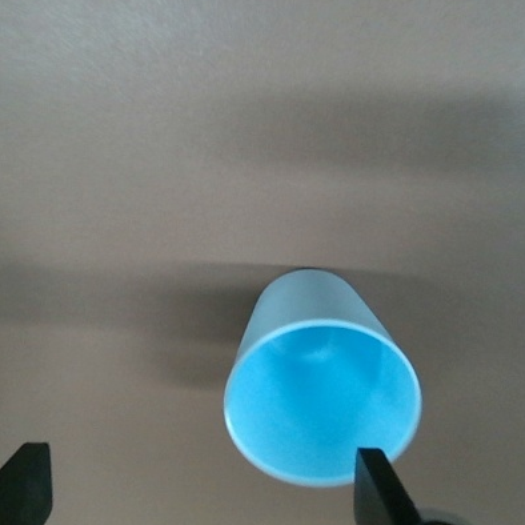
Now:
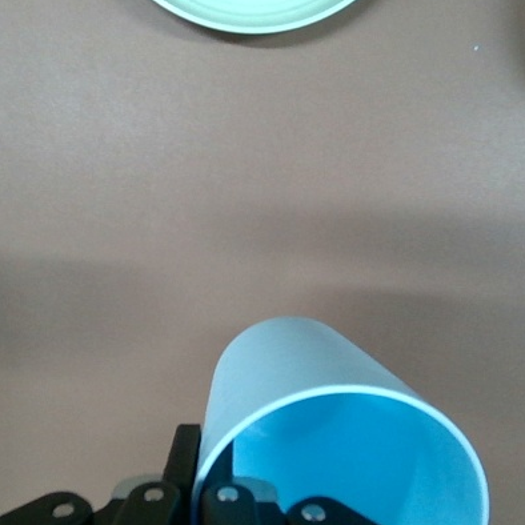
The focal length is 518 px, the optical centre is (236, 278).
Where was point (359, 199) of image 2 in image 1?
[479, 113]
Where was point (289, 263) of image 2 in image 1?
[378, 207]
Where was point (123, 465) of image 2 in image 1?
[172, 456]
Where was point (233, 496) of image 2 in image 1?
on the gripper
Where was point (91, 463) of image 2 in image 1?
[134, 453]
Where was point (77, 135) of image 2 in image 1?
[82, 42]
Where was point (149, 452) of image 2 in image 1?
[203, 441]
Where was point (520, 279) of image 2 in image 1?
out of view
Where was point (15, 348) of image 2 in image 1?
[31, 327]
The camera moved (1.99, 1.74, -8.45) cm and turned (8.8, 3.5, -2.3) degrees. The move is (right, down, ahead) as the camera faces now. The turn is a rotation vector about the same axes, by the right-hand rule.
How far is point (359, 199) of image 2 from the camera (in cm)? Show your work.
Same point in image 1: (479, 113)
Lens distortion: small
Corrected for the turn = (479, 113) rotated by (-8.8, -3.5, 2.3) degrees = (438, 209)
Parallax in x = 438 - 359 = 79 px
Pixels from centre = 438 - 236 = 202 px
Depth = (focal length * move right - pixels from centre * move ahead) / parallax = (518 * 1.99 - 202 * (-8.45)) / 79 = (1030.82 - (-1706.9)) / 79 = 2737.72 / 79 = 34.7 cm
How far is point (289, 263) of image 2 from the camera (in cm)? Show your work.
Same point in image 1: (378, 207)
Lens distortion: small
Corrected for the turn = (378, 207) rotated by (-8.8, -3.5, 2.3) degrees = (345, 292)
Parallax in x = 345 - 289 = 56 px
Pixels from centre = 345 - 236 = 109 px
Depth = (focal length * move right - pixels from centre * move ahead) / parallax = (518 * 1.99 - 109 * (-8.45)) / 56 = (1030.82 - (-921.05)) / 56 = 1951.87 / 56 = 34.9 cm
